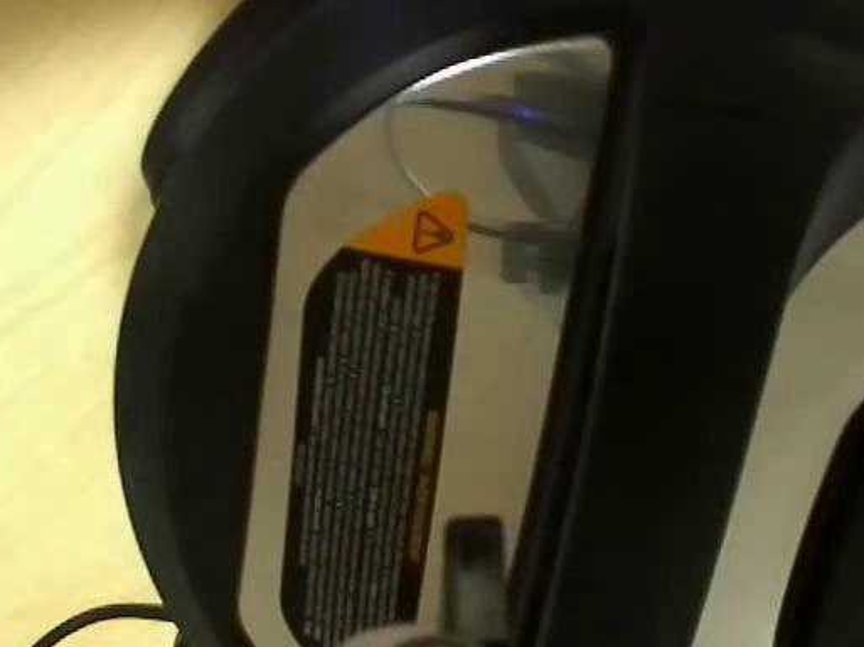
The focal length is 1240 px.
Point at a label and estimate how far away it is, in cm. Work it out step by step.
Pixel: (383, 305)
Endpoints: (297, 415), (443, 431)
Size in the image = √((443 − 297)² + (431 − 415)²) = 147 px
Real size ≈ 3.7 cm
Depth = focal length × real size / size in the image = 1240 × 3.7 / 147 = 31.2 cm
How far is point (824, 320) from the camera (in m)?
0.278
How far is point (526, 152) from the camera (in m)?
0.275
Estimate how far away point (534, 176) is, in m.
0.276
